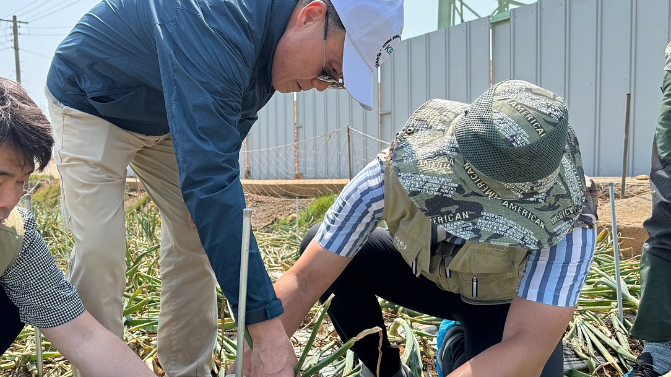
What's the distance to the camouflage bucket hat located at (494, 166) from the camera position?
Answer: ~1.401 meters
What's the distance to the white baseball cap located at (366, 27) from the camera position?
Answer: ~1.565 meters
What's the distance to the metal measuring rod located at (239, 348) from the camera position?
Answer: ~1.375 meters
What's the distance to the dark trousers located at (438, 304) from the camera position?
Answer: ~1.831 meters
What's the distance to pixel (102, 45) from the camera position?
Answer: ~1.679 meters
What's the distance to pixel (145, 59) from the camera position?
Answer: ~1.639 meters
